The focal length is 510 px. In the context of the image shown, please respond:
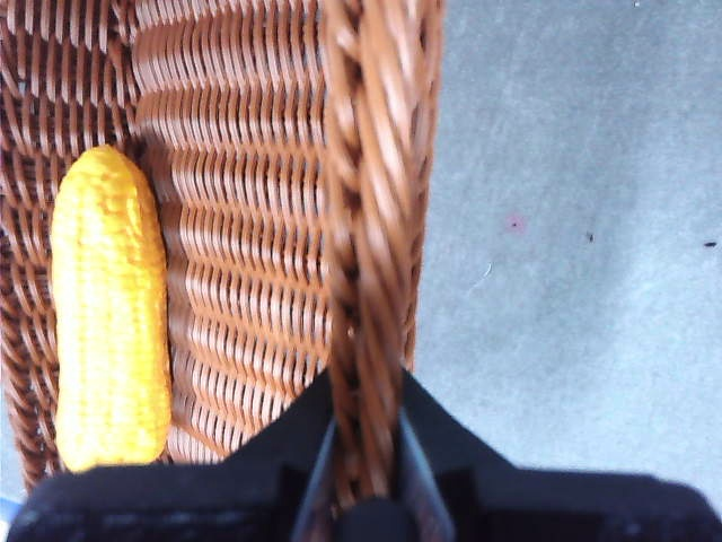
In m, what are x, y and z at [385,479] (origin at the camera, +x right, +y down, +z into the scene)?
(0.003, 0.040, 0.098)

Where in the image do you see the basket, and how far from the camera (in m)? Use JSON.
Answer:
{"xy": [243, 226], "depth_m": 0.180}

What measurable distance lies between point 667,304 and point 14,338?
301 mm

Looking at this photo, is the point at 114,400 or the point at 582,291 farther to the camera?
the point at 582,291

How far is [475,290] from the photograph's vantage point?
283 mm

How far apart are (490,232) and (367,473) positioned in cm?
19.7

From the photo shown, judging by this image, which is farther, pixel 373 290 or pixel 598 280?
pixel 598 280

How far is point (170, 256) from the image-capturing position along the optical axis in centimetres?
20.6

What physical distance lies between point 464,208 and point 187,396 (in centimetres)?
16.8

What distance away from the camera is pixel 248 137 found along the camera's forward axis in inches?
6.85

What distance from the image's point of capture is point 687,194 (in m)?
0.248

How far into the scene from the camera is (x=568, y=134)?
10.27 inches

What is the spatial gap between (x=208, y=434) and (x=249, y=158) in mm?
108

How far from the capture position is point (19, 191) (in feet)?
0.687

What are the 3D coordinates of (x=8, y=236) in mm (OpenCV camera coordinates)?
(-149, -14, 210)

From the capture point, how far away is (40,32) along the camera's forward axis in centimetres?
20.5

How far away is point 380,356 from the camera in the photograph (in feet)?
0.315

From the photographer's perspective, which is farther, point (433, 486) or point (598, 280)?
point (598, 280)
